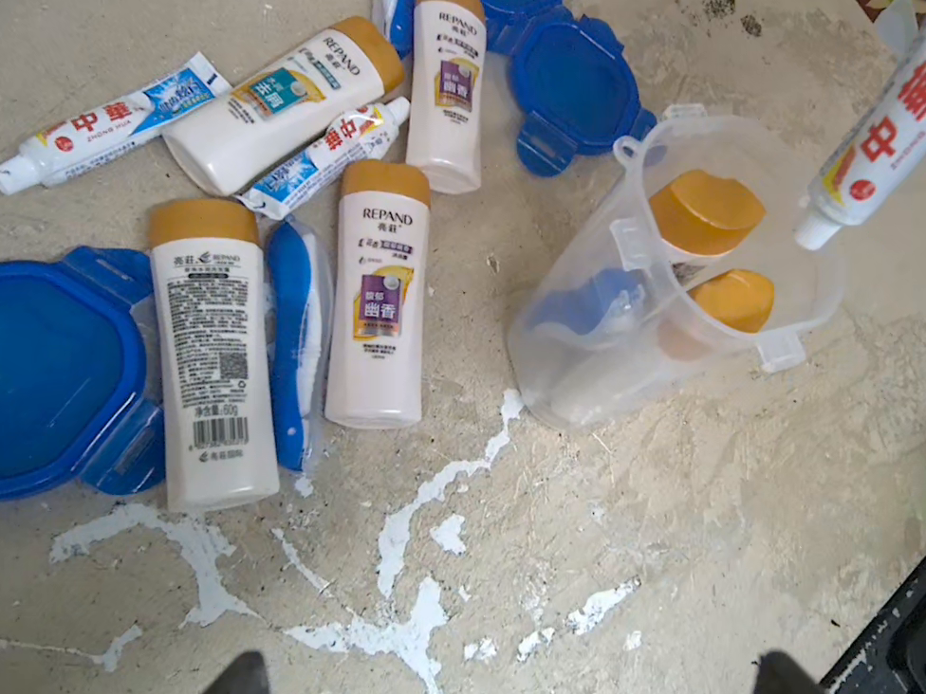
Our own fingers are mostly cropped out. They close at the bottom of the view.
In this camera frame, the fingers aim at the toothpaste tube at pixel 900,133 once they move up.
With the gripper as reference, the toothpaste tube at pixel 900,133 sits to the right.
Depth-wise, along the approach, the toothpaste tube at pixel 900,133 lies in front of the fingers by 3.9 in.
